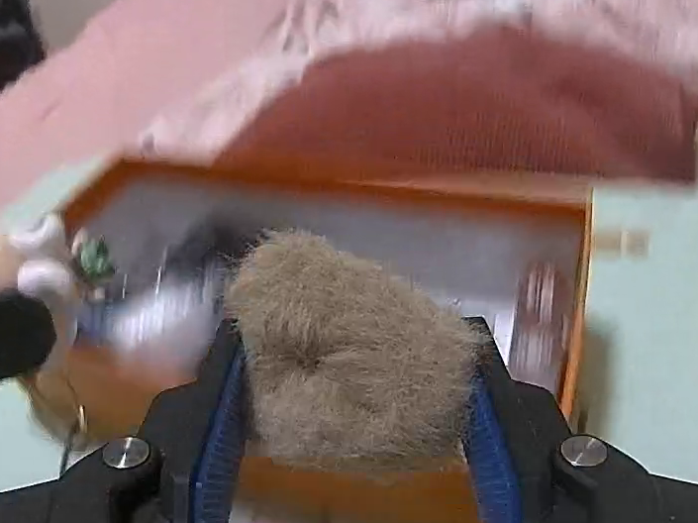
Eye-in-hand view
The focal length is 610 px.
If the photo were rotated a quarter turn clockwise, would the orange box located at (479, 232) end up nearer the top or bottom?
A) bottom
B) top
A
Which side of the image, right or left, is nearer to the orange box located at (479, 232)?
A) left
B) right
B
